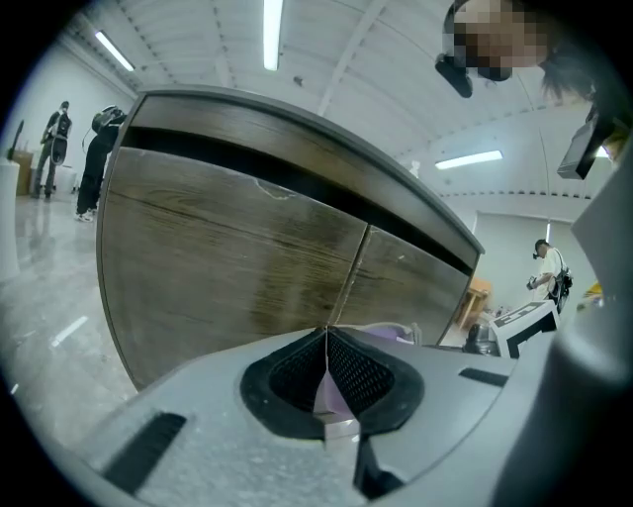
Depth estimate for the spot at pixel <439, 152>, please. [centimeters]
About 196.2cm.
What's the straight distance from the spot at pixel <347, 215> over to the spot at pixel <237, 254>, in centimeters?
Close to 13.6cm.
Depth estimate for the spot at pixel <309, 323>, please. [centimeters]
Looks like 19.5cm.
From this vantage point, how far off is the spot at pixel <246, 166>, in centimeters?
The camera is 14.0cm from the spot at pixel <246, 166>.
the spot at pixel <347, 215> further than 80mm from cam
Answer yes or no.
yes
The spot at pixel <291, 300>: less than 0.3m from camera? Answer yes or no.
yes
